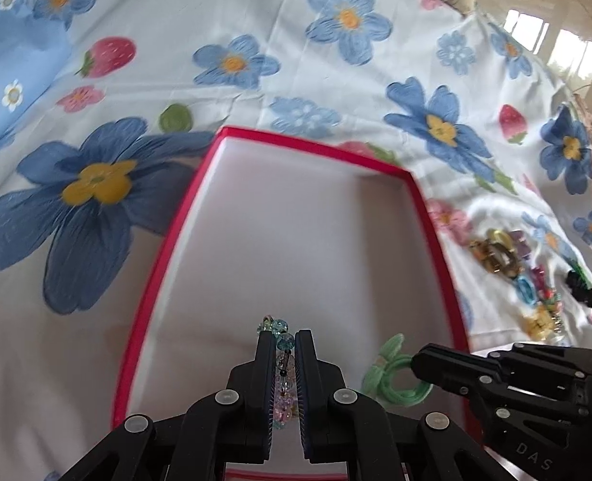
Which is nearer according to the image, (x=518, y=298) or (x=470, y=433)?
(x=470, y=433)

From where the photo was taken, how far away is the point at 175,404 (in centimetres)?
13.7

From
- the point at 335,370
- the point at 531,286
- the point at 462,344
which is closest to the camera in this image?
the point at 335,370

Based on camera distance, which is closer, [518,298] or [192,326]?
[192,326]

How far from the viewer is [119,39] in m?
0.380

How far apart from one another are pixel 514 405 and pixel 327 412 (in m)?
0.097

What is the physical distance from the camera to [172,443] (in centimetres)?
5.9

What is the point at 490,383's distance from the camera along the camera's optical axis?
0.368 ft

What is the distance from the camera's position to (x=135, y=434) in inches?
2.21

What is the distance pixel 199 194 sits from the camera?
23.6 cm

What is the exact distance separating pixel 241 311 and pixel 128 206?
144 mm

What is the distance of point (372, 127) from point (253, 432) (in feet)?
1.597

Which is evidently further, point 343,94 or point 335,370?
point 343,94

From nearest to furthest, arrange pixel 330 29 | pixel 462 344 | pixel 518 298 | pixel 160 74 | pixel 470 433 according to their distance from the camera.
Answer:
pixel 470 433 → pixel 462 344 → pixel 518 298 → pixel 160 74 → pixel 330 29

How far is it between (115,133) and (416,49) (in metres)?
0.582

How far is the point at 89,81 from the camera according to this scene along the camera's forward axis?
36.6cm

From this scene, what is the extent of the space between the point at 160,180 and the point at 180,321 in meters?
0.143

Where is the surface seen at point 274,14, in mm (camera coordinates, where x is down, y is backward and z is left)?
(-401, -410, 32)

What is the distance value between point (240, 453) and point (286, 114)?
0.443 meters

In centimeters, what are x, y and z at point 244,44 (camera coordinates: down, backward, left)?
(-34.8, -43.7, 8.7)

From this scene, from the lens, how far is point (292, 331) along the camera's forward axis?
0.615 feet

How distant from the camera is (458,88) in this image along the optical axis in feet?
1.803

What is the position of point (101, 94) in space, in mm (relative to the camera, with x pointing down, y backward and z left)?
(-240, -356, 304)
